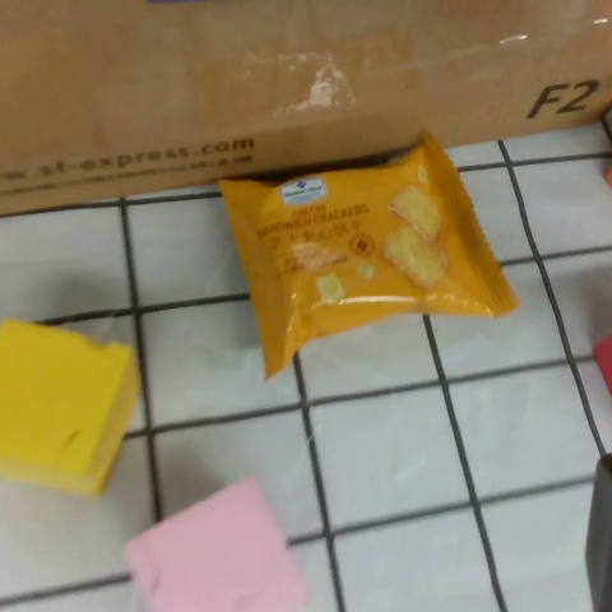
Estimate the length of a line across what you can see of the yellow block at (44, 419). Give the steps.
Physical size: about 4.3 cm
Edges: (30, 482), (65, 329)
Apparent size = sqrt((65 - 30)^2 + (482 - 329)^2) = 157 px
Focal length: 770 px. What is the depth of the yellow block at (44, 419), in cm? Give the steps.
Distance from the camera = focal length * physical size / apparent size = 770 * 4.3 / 157 = 21.1 cm
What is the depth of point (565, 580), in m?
0.237
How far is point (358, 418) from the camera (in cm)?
24.6
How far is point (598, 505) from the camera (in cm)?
11.1
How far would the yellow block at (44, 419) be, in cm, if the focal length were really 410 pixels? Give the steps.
Distance from the camera = focal length * physical size / apparent size = 410 * 4.3 / 157 = 11.2 cm
